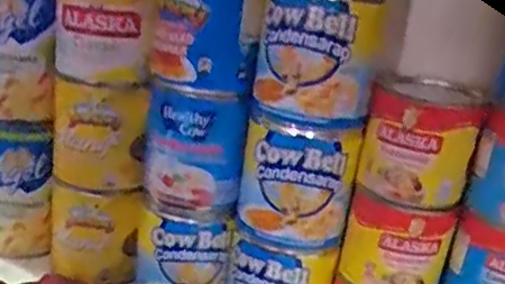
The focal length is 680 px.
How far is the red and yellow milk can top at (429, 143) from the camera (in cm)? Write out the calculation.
Edges: (433, 79), (408, 207)
Actual size ≈ 7.7 cm
Size in the image = √((433 - 408)² + (207 - 79)²) = 130 px
Depth = focal length × actual size / size in the image = 680 × 7.7 / 130 = 40.3 cm
